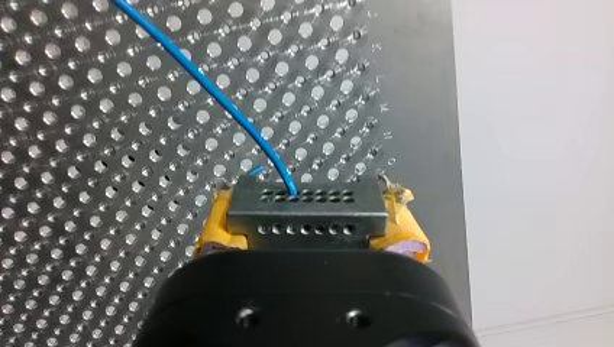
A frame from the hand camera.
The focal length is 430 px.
Q: Which of the dark grey multi-hole connector block at (304, 213) and the perforated metal table at (89, 149) is at the greater distance from the camera? Return JSON.
A: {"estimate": "perforated metal table"}
Q: If you measured from the camera, how much farther would point (501, 116) be than point (116, 211)? Measure in inches. Return JSON.
A: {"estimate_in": 6.8}
Q: Give me the depth of point (493, 130). Measure in inches. Return JSON.
A: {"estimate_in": 19.7}
Q: Does point (228, 281) appear deeper in the image than point (561, 161)? Return JSON.
A: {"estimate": false}
Q: How far away from the viewer does point (236, 129) sit? Measure in inches. Return JSON.
A: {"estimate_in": 11.9}
Q: How far does point (270, 28) lie from the point of view of this shot? Measure in inches. Return JSON.
A: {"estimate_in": 10.9}
